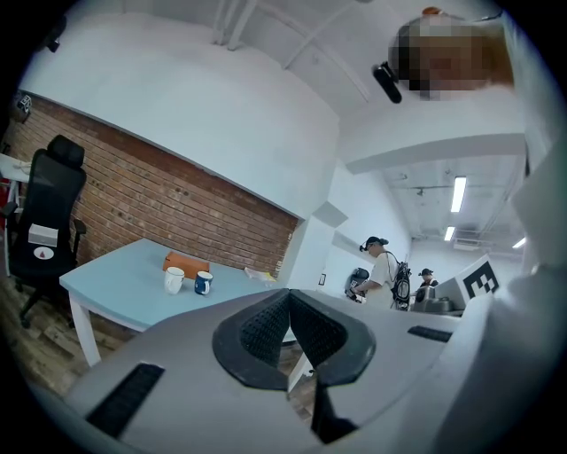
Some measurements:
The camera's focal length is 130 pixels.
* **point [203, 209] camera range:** 96.2cm
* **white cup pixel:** [174, 281]
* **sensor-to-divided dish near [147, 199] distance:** no divided dish visible
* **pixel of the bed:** not in the image
